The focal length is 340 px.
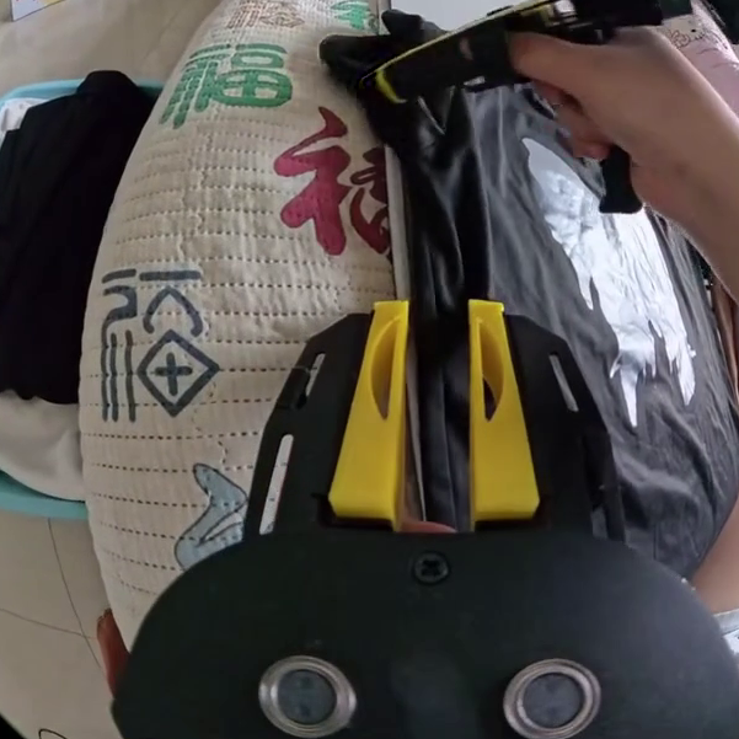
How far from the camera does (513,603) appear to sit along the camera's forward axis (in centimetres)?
4.5

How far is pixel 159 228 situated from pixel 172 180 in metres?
0.035

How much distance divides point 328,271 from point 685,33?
193.0 cm

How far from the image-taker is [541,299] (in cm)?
23.2

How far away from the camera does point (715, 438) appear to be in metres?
0.308

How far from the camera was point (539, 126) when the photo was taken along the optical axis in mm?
291

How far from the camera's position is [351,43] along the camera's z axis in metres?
0.206

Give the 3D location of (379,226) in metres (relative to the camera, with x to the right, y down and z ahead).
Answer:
(0.004, -0.093, 0.214)

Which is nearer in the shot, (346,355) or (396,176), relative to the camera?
(346,355)

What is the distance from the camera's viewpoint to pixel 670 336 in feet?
0.997

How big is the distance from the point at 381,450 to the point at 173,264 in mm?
163

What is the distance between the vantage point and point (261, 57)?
0.213 m

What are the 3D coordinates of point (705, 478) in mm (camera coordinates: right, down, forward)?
(382, 160, 276)

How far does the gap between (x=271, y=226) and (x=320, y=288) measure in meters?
0.048

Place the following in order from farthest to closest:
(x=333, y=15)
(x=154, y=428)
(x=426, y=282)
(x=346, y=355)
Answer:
(x=333, y=15) > (x=426, y=282) > (x=154, y=428) > (x=346, y=355)

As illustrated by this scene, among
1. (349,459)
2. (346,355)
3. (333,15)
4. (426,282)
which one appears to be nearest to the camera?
(349,459)

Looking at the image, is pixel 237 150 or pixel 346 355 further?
pixel 237 150

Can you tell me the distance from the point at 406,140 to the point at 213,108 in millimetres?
148

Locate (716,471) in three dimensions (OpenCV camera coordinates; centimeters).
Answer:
(43.3, 16.7, 29.4)

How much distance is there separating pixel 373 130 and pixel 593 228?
9.70 inches

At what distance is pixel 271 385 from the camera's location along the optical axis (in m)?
0.174

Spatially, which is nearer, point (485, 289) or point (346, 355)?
point (346, 355)

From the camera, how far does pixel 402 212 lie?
216mm
